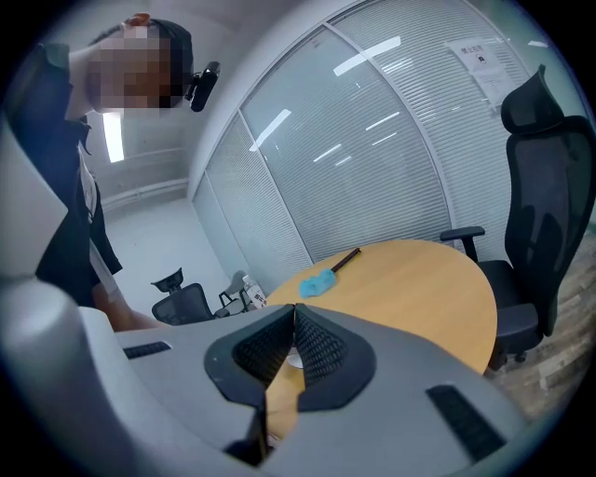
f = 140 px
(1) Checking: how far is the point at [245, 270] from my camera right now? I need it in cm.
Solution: Somewhere near 206.1 cm.
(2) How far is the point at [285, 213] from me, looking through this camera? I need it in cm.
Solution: That's 125.1 cm.
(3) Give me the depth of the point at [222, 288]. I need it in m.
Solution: Approximately 2.526 m.
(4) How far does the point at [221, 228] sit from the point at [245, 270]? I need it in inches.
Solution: That's roughly 29.9 in.
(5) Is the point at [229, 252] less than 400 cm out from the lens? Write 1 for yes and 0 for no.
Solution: 1
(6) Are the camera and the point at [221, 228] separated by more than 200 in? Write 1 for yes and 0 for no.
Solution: 0
